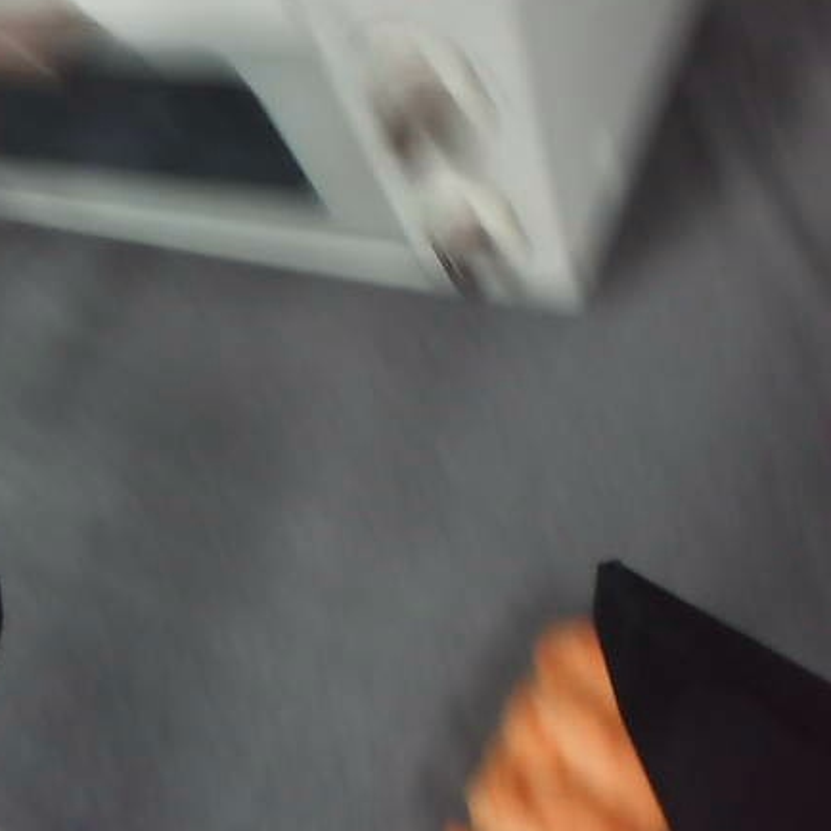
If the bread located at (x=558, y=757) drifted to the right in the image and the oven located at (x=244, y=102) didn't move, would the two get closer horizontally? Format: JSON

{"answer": "no"}

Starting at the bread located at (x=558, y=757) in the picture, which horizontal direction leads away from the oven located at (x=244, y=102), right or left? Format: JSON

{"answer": "right"}

